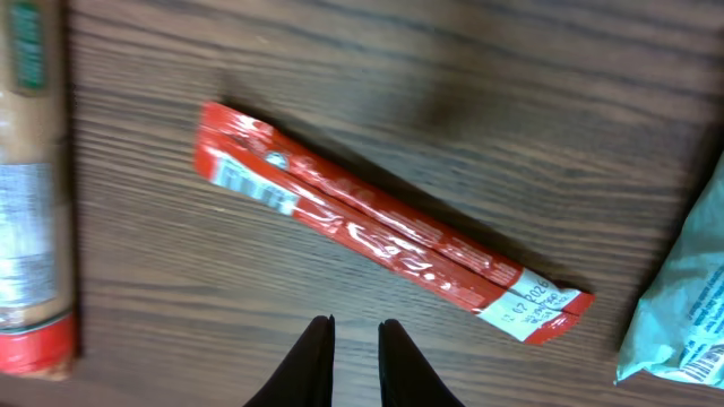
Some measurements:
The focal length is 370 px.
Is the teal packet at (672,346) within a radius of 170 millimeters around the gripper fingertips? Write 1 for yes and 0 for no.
1
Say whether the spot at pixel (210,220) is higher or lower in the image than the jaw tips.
higher
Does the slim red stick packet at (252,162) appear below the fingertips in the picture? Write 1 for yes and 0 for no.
0
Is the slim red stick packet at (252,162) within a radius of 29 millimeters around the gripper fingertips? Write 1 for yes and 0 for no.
0
